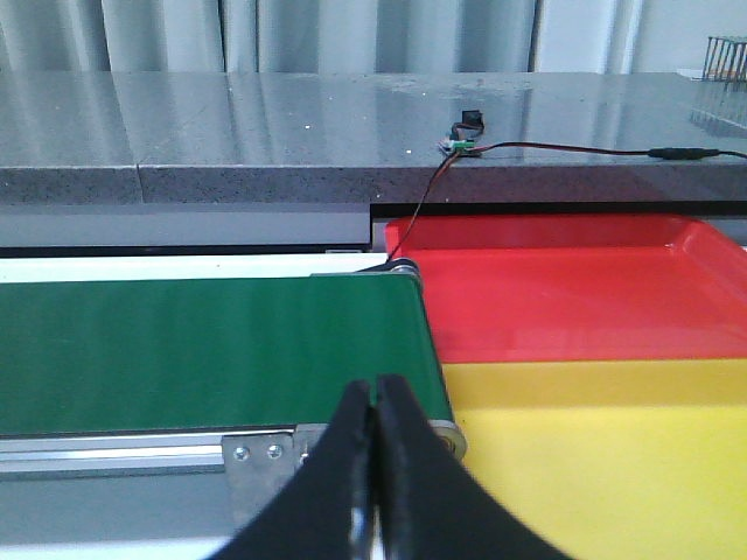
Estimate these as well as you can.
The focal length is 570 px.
<question>State whether the green conveyor belt near (x=144, y=355) lies to the right or left of the red tray near (x=525, y=288) as seen in the image.</question>
<answer>left</answer>
<question>Is the yellow tray near (x=619, y=457) past the 59 centimetres mark from the gripper's fingertips when measured in a straight line?</question>
<answer>nope</answer>
<question>Would the gripper's fingertips be past the green conveyor belt near (x=144, y=355) after a 40 centimetres push forward?</question>
<answer>yep</answer>
<question>Tell me if the red tray near (x=525, y=288) is up or down from the yellow tray near (x=619, y=457) in this photo.</question>
<answer>up</answer>
<question>For reaching the yellow tray near (x=619, y=457), does the green conveyor belt near (x=144, y=355) go up or down in the picture?</question>
<answer>down</answer>
